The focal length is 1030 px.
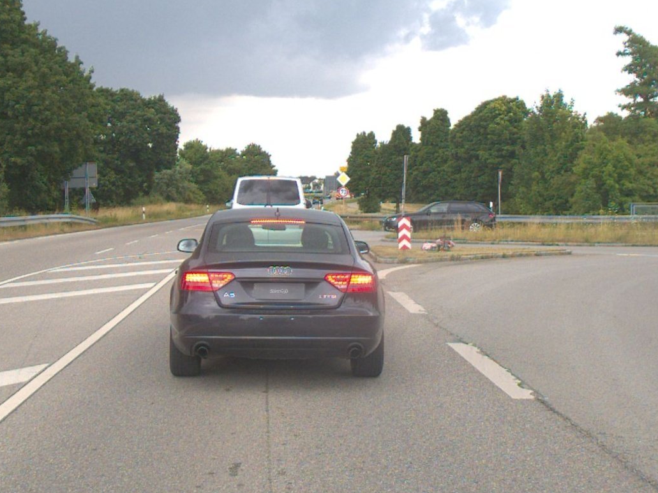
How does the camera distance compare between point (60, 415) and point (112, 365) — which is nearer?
point (60, 415)

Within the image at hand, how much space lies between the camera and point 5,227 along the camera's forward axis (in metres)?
40.4

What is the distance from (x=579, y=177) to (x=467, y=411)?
50.0m

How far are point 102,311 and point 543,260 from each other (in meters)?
15.0

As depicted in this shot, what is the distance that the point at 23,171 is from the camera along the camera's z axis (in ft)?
162

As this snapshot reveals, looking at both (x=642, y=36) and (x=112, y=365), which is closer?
(x=112, y=365)

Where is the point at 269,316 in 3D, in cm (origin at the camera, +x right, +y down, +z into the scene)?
(-45, 51, 780)

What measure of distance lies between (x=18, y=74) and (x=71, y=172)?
588 cm

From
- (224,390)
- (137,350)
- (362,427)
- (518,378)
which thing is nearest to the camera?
(362,427)

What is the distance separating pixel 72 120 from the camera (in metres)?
50.3

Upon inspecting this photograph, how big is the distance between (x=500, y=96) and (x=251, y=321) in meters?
73.9

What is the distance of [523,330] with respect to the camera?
1213cm

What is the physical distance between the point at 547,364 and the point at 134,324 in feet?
16.7

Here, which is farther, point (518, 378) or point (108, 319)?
point (108, 319)

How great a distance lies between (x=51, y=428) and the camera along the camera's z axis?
22.4ft

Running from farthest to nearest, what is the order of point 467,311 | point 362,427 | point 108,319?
point 467,311
point 108,319
point 362,427

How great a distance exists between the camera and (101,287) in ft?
56.1

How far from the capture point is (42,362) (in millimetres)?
9471

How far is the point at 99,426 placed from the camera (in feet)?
23.1

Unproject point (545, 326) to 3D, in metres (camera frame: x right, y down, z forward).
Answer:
(2.62, 0.92, 12.61)

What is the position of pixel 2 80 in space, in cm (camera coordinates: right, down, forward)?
(-1554, -755, 4830)

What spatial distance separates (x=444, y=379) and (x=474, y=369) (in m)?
0.68

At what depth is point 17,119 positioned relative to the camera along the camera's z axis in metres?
49.5
